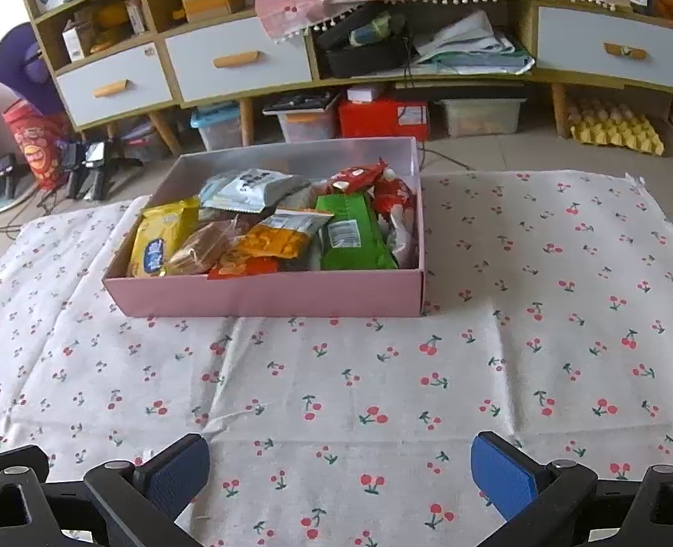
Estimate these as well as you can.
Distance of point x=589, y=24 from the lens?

roughly 34.2 in

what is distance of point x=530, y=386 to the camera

roughly 10.8 in

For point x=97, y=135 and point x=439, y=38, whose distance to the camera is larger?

point x=97, y=135

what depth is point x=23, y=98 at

roughly 46.2 in

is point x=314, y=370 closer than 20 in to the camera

yes

